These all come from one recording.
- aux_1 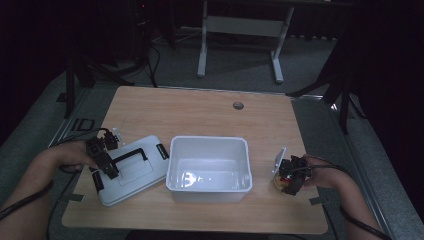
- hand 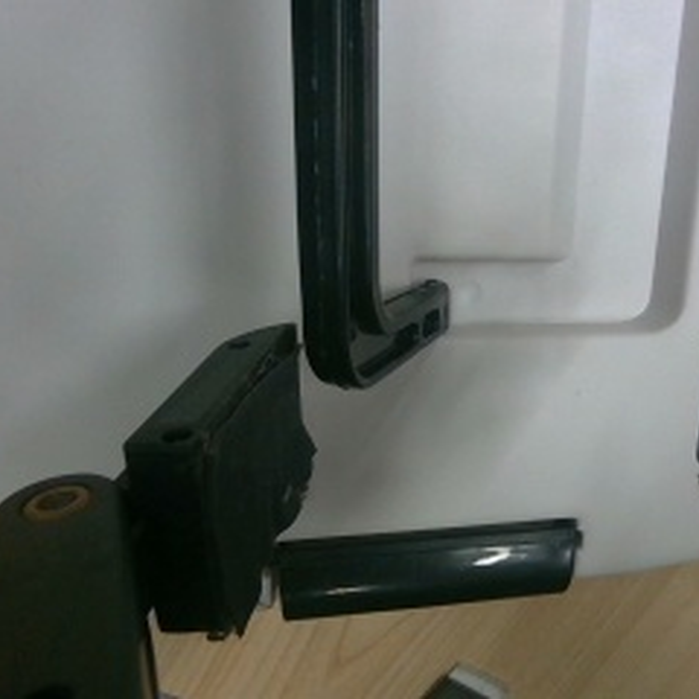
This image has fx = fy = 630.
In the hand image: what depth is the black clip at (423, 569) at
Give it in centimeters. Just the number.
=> 14.6
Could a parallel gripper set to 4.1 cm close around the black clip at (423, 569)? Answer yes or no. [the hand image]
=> yes
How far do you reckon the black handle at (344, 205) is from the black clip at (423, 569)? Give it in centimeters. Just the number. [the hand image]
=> 9.4
